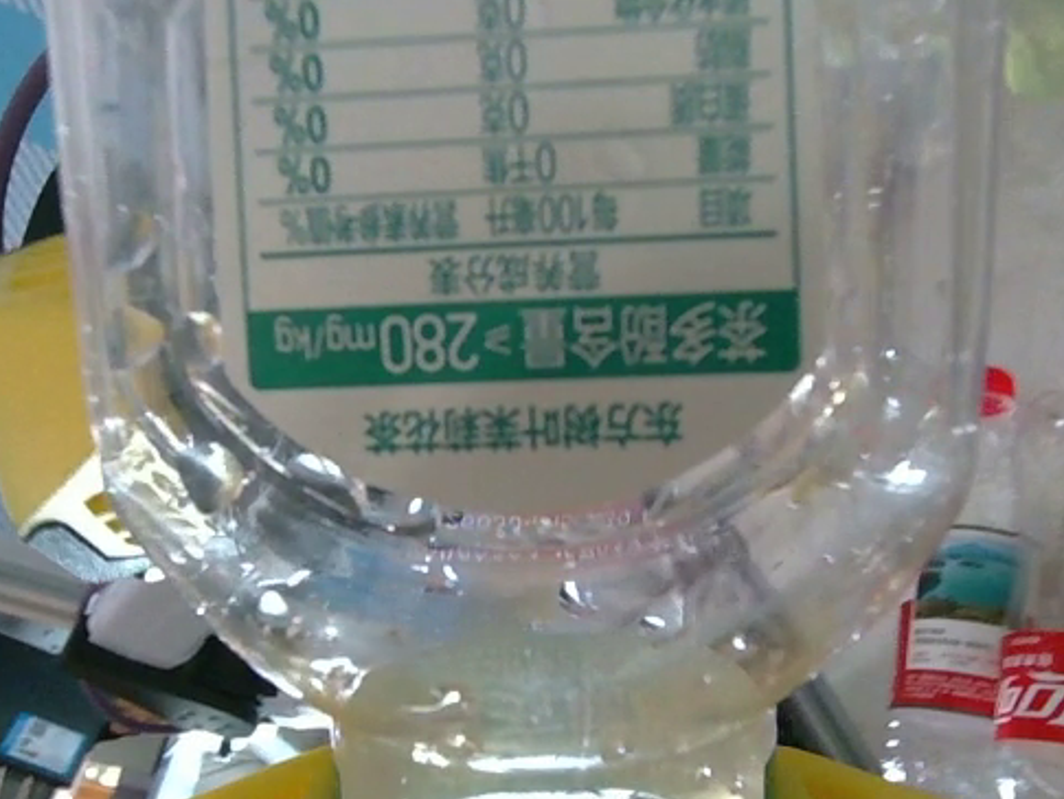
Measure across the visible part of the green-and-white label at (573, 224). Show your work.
Physical size ≈ 4.4 cm
Endpoints: (216, 224), (793, 224)
Size in pixels = 793 − 216 = 577 px
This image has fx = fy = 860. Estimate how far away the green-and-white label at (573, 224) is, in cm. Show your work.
Depth = focal length × physical size ÷ size in pixels = 860 × 4.4 ÷ 577 = 6.6 cm
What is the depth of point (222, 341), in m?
0.067
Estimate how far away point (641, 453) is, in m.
0.066
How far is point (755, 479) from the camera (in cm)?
6.9
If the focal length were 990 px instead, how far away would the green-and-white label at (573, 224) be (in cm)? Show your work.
Depth = focal length × physical size ÷ size in pixels = 990 × 4.4 ÷ 577 = 7.5 cm
